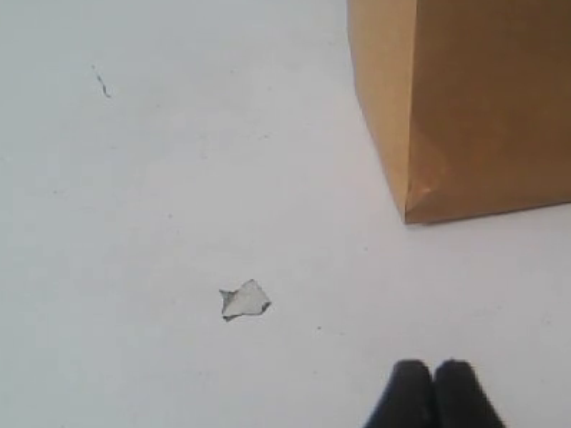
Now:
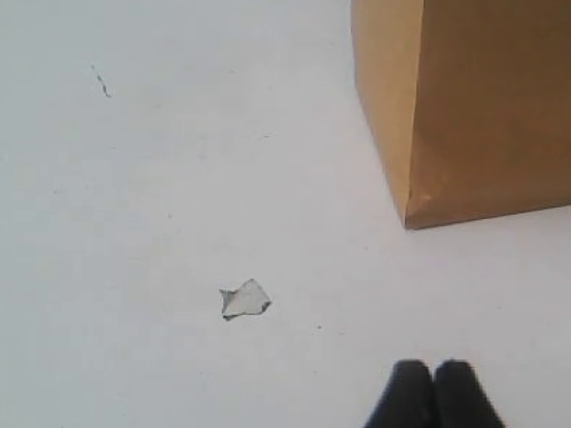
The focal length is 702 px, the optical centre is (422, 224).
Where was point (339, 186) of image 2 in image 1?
[339, 186]
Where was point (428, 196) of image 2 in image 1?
[427, 189]
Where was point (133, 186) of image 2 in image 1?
[132, 186]
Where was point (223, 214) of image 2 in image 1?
[223, 213]
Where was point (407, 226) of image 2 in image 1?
[406, 223]
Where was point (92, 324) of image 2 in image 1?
[91, 324]
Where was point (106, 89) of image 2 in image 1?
[105, 89]
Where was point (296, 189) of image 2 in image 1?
[296, 189]
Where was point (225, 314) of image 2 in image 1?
[225, 314]
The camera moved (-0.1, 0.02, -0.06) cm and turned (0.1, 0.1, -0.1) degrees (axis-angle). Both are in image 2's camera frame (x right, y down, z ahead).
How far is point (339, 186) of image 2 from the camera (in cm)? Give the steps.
Match in image 1: (339, 186)
Lens distortion: small
Without the rotation = (339, 186) rotated by (-0.1, -0.1, 0.1) degrees = (338, 187)
Shift in x = 338 - 339 = -1 px, too small to triangulate
Depth: about 36.9 cm
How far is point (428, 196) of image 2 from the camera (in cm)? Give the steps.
Match in image 1: (427, 189)
Lens distortion: small
Without the rotation = (427, 189) rotated by (-0.1, -0.1, 0.1) degrees = (426, 190)
Shift in y = 190 - 196 = -6 px, too small to triangulate
Depth: about 33.1 cm
